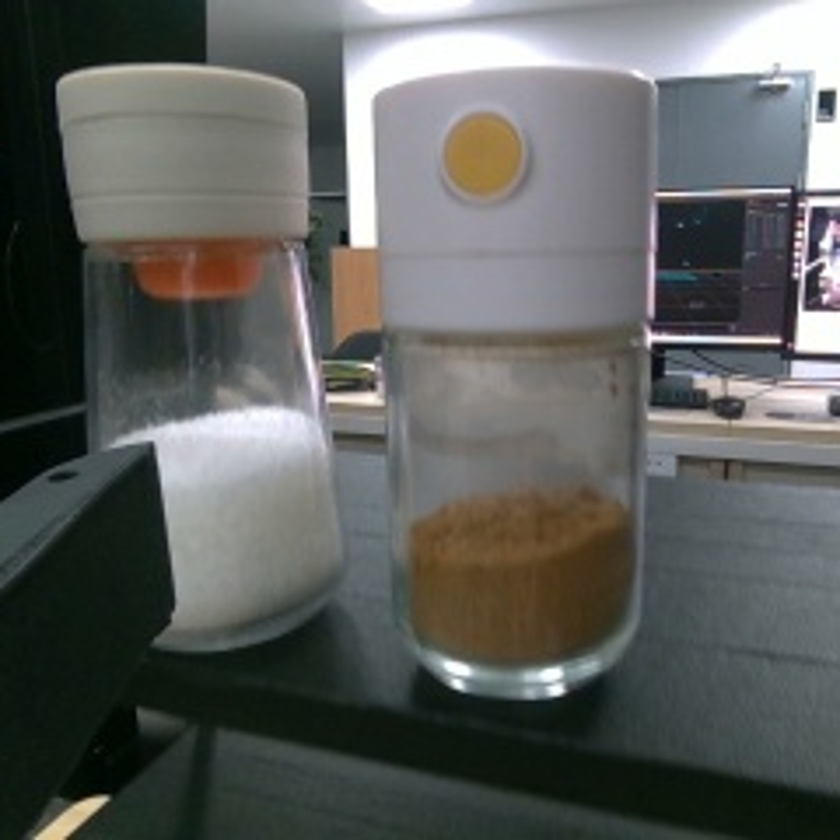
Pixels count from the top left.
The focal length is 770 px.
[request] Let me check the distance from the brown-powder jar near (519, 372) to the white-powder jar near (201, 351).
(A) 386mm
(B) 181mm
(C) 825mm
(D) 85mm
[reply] D
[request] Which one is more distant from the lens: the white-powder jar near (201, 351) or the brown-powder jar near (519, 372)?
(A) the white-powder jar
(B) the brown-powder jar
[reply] A
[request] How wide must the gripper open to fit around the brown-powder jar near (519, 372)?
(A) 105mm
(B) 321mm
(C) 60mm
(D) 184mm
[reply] C
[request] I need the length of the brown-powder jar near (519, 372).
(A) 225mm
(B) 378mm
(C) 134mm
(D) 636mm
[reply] C
